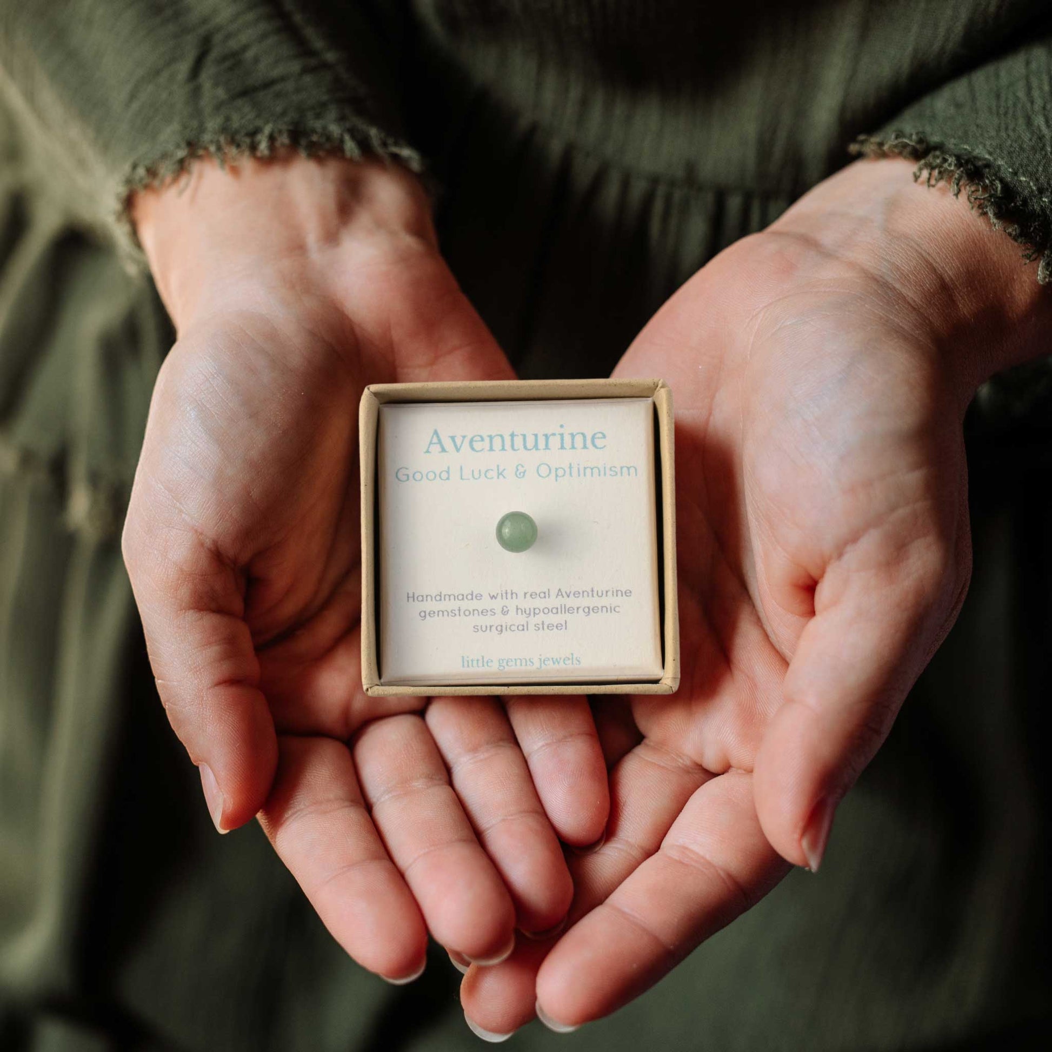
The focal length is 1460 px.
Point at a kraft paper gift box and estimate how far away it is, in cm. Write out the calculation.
Location: (536, 588)
Edge pixels: (362, 509), (674, 566)
Span in pixels = √((674 − 362)² + (566 − 509)²) = 317 px
True span ≈ 5.2 cm
Depth = focal length × true span / span in pixels = 1460 × 5.2 / 317 = 23.9 cm
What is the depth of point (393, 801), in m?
0.224
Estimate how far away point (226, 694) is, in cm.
22.1
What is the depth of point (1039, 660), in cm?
28.4
